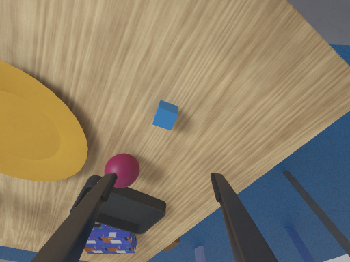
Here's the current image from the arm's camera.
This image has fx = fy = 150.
Input: camera distance: the box at column 110, row 241 less than the ball at column 123, row 169?
Output: no
Input: camera distance: the plate at column 37, row 130 less than the spot at pixel column 88, row 244?
Output: yes
Input: camera distance: the spot at pixel column 310, row 133 less than the block at column 165, row 115?
Output: no
Input: camera distance: the spot at pixel column 76, row 144 less than the spot at pixel column 24, row 64?
Output: no
Input: camera distance: the spot at pixel column 276, row 72 less than the tray at column 126, row 209?
Output: yes
Input: camera distance: the spot at pixel column 224, row 167 less than the spot at pixel column 176, row 124?
Output: no
Input: Please give distance of the tray at column 126, row 209 from the box at column 110, row 241. A rough figure will do. Reply in plain English.
Output: I get 11 centimeters.
